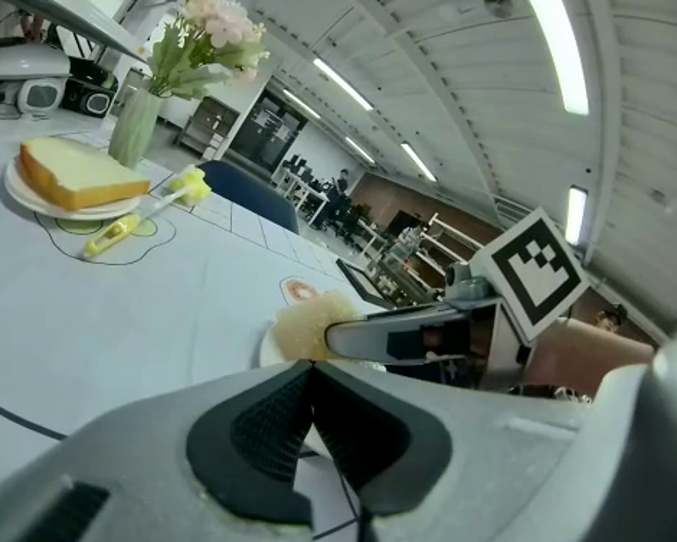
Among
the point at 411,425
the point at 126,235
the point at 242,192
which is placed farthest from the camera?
the point at 242,192

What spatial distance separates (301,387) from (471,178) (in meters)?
4.748

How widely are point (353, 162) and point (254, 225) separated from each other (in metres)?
4.908

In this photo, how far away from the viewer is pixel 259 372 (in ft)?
0.295

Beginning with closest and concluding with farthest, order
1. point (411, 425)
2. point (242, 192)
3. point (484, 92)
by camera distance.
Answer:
1. point (411, 425)
2. point (242, 192)
3. point (484, 92)

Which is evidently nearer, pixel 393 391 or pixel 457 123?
pixel 393 391

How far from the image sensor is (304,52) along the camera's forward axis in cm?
253.8

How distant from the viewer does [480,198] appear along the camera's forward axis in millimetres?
3992

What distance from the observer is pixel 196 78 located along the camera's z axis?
0.182 meters

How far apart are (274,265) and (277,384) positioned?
0.845ft

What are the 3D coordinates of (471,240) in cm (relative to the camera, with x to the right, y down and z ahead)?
(256.5, -55.6, 388.3)

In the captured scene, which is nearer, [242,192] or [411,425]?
[411,425]

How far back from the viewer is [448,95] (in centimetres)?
216.1

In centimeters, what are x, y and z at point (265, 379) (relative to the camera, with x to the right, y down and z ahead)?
(-2.9, 4.6, 8.3)

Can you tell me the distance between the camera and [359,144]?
452.5 centimetres

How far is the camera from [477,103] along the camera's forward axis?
2.024 meters

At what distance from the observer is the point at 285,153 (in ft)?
14.087

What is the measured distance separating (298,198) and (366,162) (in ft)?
6.154

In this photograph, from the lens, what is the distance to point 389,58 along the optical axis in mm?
2119

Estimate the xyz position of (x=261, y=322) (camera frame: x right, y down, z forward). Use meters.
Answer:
(-0.075, 0.052, 0.205)

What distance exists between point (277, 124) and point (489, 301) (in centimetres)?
522.4

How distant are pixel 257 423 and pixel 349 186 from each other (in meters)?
5.203

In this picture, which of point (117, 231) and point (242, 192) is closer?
point (117, 231)
